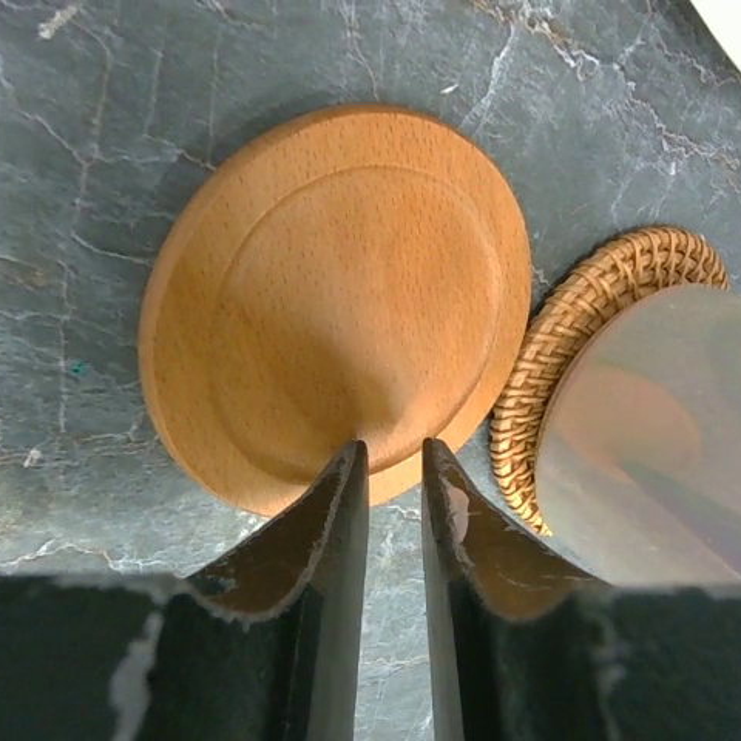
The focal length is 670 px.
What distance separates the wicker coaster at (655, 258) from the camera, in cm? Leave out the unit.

18.1

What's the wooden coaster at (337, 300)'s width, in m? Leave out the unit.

0.087

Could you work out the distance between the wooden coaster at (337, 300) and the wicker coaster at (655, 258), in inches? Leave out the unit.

3.8

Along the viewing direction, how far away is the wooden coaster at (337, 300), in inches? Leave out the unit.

5.2

